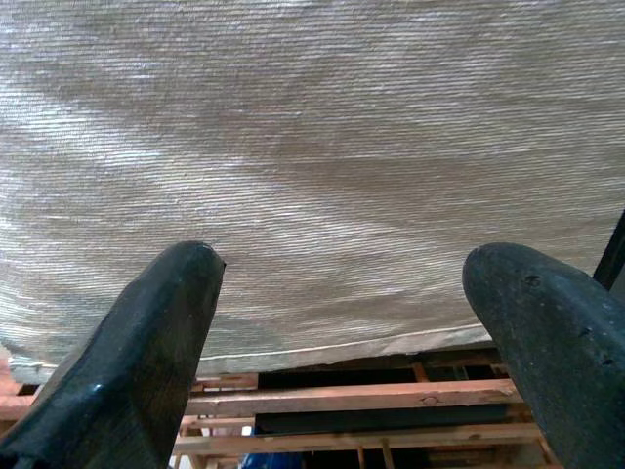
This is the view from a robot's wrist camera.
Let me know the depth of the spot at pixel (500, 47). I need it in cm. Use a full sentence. In this image, the depth of the spot at pixel (500, 47) is roughly 14 centimetres.
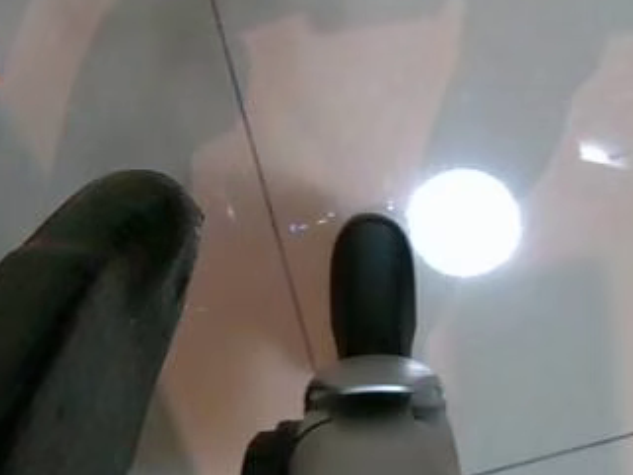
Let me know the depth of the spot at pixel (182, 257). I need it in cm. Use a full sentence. In this image, the depth of the spot at pixel (182, 257) is roughly 10 centimetres.
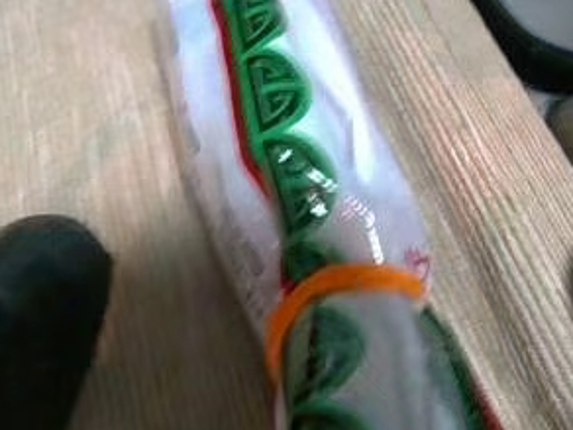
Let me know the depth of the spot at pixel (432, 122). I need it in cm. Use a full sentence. In this image, the depth of the spot at pixel (432, 122) is roughly 11 centimetres.
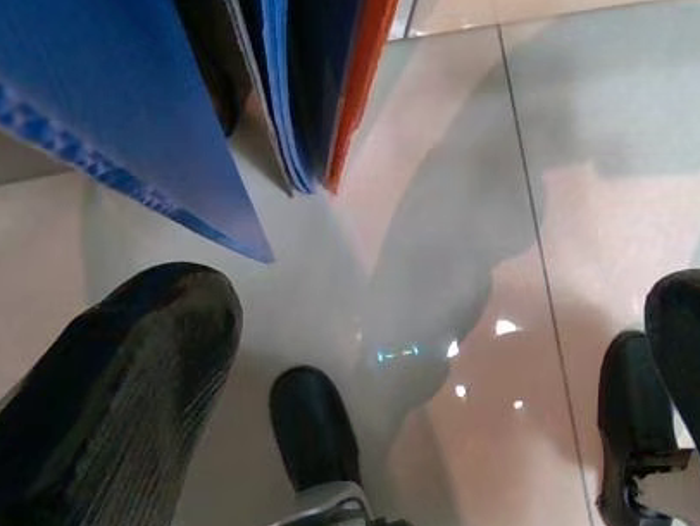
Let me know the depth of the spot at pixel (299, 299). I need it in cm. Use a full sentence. In this image, the depth of the spot at pixel (299, 299) is roughly 66 centimetres.
